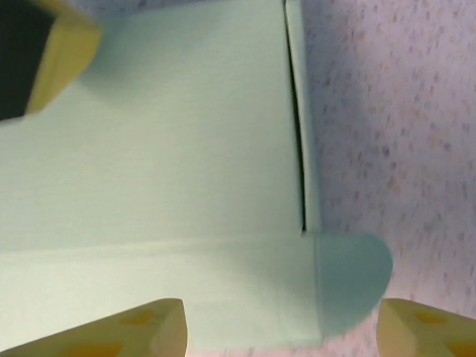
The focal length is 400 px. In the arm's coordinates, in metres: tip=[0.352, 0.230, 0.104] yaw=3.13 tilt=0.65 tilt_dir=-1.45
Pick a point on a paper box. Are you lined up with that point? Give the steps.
Paper box: at (163, 181)
Going straight down, the gripper lands at: (296, 291)
Offset right in the picture ≈ -0.051 m
Offset up in the picture ≈ 0.041 m
Picture right, in the arm's axes = (cos(yaw), sin(yaw)) = (cos(3.13), sin(3.13)) = (-1.000, 0.012)
Picture up, in the arm's axes = (-sin(yaw), cos(yaw)) = (-0.012, -1.000)
Move = offset right × picture right + offset up × picture up = -0.051 × (-1.000, 0.012) + 0.041 × (-0.012, -1.000) = (0.051, -0.042) m
Goal = tip + move = (0.352, 0.230) + (0.051, -0.042) = (0.403, 0.188) m
Distance to move = √(0.051² + (-0.042)²) = 0.066 m
Lined up (within 0.02 m)? 0.066 ≥ 0.02, so no
